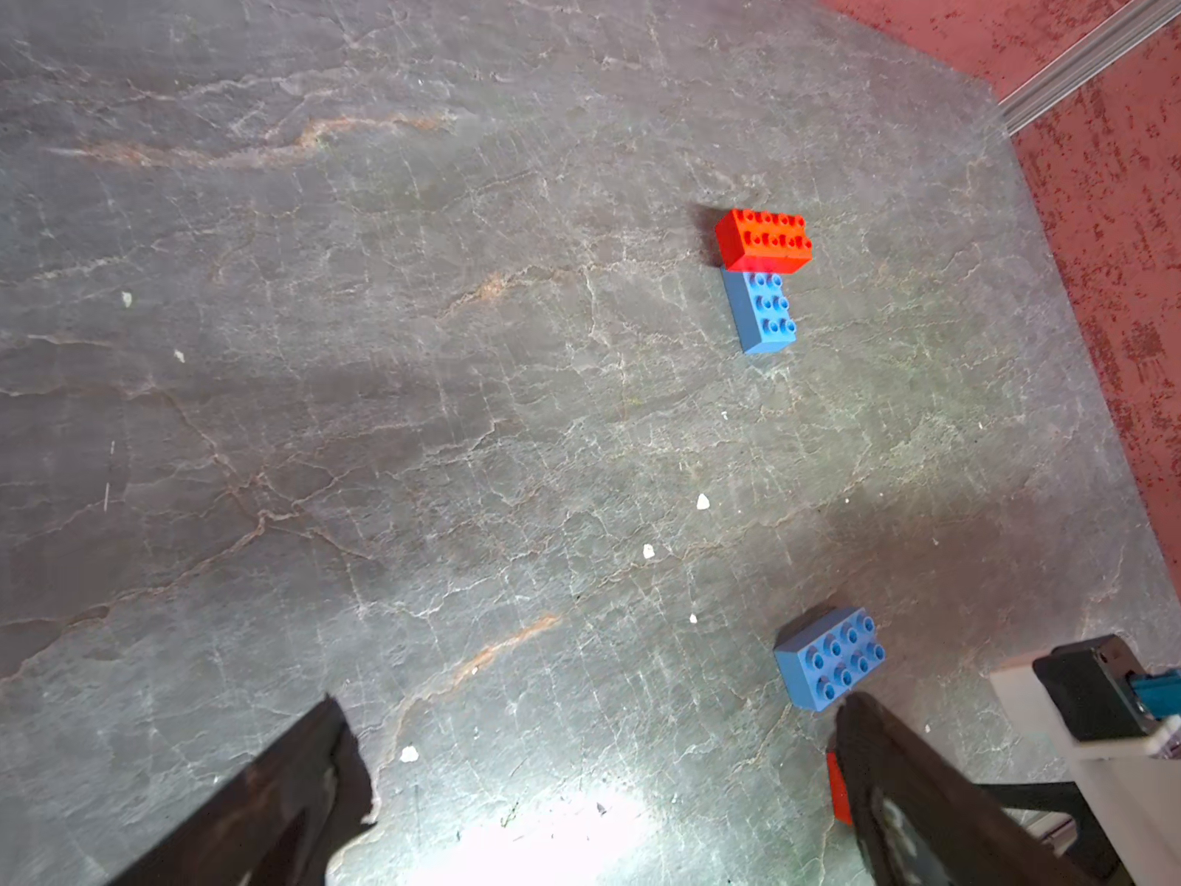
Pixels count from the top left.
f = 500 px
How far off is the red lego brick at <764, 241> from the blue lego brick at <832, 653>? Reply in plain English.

roughly 9 inches

